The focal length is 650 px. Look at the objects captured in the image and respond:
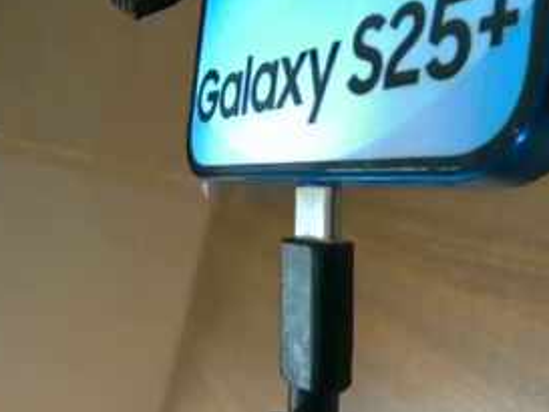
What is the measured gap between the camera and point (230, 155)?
0.099 meters

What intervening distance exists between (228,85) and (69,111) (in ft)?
2.503

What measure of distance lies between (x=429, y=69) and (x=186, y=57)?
2.669ft

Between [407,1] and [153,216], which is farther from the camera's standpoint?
[153,216]

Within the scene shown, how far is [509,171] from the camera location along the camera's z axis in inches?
2.40

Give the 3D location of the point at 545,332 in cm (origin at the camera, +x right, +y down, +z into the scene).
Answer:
(15.2, 7.1, 35.5)

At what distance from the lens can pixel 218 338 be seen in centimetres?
78.4

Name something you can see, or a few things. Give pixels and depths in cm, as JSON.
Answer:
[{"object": "charger connector", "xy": [316, 316], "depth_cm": 8.4}]

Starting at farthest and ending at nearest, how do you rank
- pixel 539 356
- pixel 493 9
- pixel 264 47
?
pixel 539 356 > pixel 264 47 > pixel 493 9

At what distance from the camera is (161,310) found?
901 millimetres

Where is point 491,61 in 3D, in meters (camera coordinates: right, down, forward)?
(0.021, -0.014, 0.061)

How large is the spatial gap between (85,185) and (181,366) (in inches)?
10.60

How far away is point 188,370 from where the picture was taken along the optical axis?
33.61 inches

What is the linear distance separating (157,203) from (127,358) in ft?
0.711

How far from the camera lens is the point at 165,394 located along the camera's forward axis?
3.009 ft

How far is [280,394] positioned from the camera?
615 mm

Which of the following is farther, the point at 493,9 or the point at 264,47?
the point at 264,47

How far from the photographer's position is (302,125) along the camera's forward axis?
8.4cm
